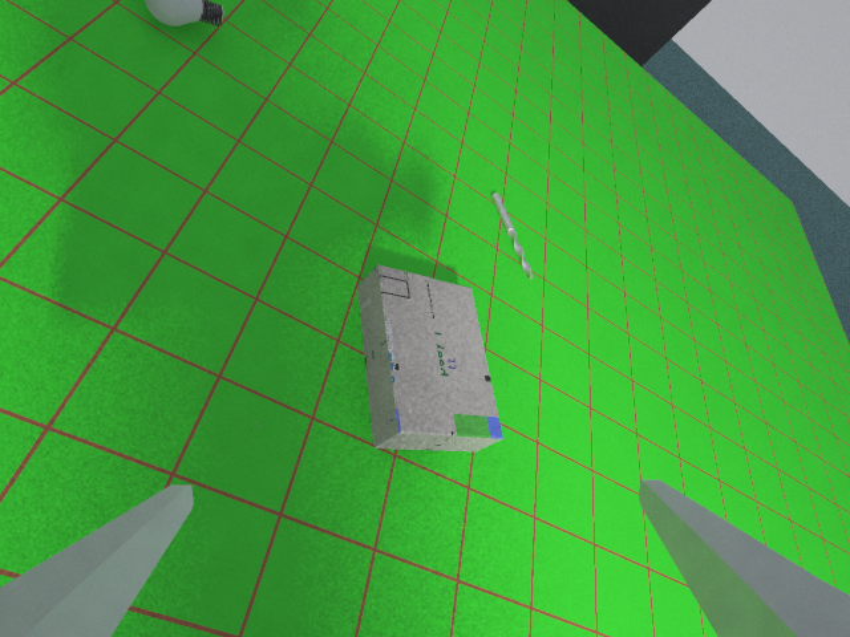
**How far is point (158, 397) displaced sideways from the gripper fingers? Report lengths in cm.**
10 cm to the left.

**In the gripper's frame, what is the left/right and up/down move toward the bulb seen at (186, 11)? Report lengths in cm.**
13 cm to the left, 16 cm up.

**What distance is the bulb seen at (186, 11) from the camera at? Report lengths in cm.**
30 cm.

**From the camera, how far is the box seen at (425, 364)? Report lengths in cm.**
27 cm.

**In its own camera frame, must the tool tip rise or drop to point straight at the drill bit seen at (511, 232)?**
Up.

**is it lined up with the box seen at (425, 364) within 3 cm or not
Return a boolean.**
True

